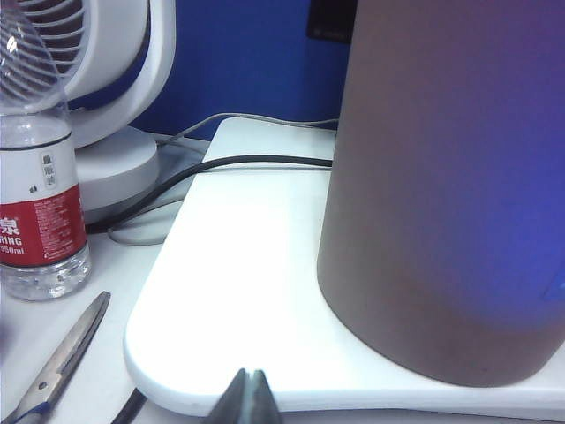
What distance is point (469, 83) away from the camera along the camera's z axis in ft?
0.500

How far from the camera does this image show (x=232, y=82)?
22.69 inches

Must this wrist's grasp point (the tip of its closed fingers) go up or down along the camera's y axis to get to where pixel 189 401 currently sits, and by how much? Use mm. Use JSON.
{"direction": "down", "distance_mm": 53}

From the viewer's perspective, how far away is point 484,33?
0.143 metres

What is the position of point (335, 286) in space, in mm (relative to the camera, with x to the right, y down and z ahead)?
(28, 45, 247)

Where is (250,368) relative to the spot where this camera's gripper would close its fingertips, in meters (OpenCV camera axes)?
(-0.012, 0.044, 0.116)

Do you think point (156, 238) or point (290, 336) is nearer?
point (290, 336)

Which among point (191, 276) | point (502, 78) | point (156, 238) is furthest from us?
point (156, 238)

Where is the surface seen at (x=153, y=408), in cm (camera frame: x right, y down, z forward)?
(-7.7, 11.0, 22.7)

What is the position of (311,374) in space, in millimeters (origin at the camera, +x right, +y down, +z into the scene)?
(11, 86, 213)

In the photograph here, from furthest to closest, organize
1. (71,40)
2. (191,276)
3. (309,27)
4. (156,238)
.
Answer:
(309,27) > (156,238) > (71,40) > (191,276)

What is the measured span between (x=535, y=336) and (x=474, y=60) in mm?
141

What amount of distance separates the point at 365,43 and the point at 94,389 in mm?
246

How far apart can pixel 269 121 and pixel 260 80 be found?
2.29 inches

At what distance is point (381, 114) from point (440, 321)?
0.107 m

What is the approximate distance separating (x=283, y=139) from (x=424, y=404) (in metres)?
0.373

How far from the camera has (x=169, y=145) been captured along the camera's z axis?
1.908 feet

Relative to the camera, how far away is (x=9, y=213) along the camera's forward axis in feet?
0.830

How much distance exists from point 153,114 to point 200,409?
500mm

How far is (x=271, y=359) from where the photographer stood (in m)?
0.218

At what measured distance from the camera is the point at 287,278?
0.278 m

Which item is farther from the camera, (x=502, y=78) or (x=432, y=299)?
(x=432, y=299)

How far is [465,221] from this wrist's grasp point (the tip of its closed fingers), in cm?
12.2

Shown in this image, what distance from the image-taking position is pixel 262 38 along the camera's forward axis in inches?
21.51

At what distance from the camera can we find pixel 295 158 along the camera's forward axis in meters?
0.447

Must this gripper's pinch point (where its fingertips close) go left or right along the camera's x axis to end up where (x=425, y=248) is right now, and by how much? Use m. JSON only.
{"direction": "right", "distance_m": 0.073}

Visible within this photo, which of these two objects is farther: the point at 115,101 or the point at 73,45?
the point at 115,101
